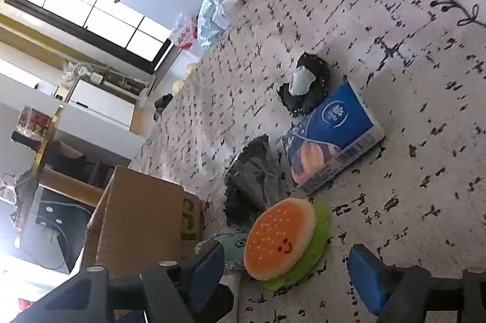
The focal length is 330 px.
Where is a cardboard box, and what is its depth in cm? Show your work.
Pixel: (340, 130)
Edges: (289, 169), (367, 107)
Size in the image = sqrt((367 - 289)**2 + (169 - 107)**2) = 100 px
True size ~ 6.9 cm
Depth = focal length * true size / size in the image = 330 * 6.9 / 100 = 22.8 cm
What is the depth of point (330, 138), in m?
0.215
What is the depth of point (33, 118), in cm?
97.9
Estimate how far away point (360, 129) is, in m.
0.203
